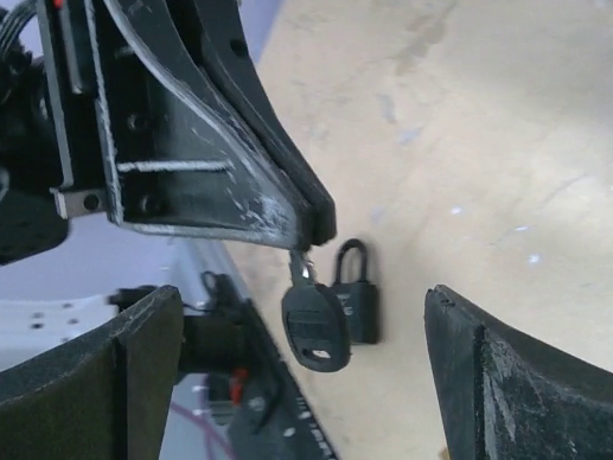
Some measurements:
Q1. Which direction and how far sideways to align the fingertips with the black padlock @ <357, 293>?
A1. Approximately 3.9 cm right.

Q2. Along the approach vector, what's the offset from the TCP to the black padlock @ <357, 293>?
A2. 14.0 cm ahead.

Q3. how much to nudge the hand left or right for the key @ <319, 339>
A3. Just about 0.5 cm right.

